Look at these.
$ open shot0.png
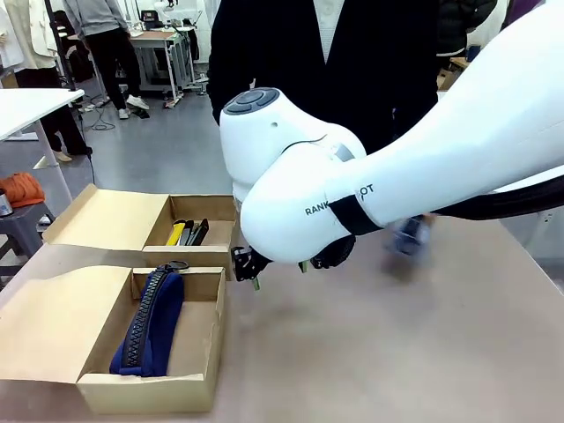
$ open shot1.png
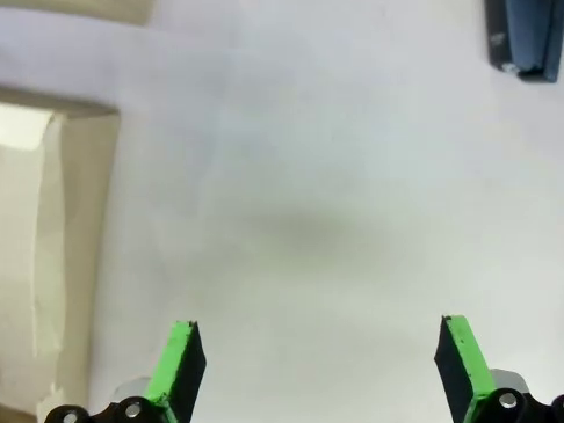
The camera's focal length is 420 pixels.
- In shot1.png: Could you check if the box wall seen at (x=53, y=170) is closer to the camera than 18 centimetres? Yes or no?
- Yes.
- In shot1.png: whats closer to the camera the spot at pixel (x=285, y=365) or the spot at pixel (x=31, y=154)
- The spot at pixel (x=31, y=154).
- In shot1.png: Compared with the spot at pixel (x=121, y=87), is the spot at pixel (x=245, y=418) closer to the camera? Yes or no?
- No.
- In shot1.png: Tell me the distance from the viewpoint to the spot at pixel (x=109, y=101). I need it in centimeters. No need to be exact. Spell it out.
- Twenty-one centimetres.
